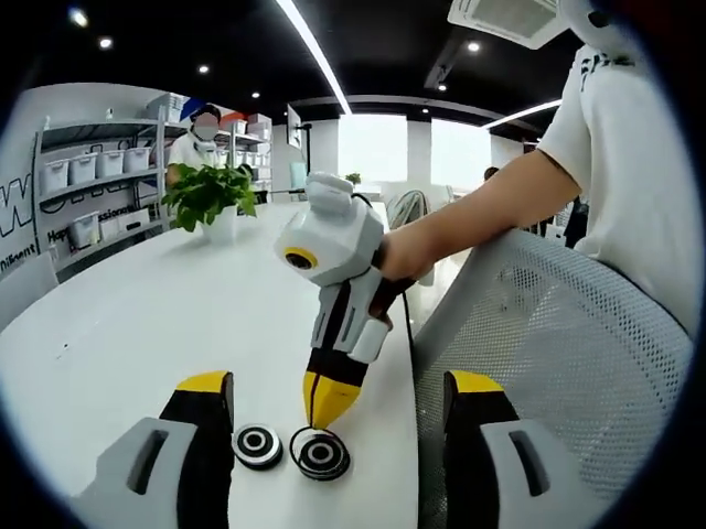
1. Estimate how far from the lens pixel 493,141 is. Measure in cm.
464 centimetres.
2. What distance is pixel 366,98 from the camera at in cm?
411 centimetres.
3. Does pixel 467,360 sit beyond the 9 centimetres mark from the camera? (yes/no)
Yes.
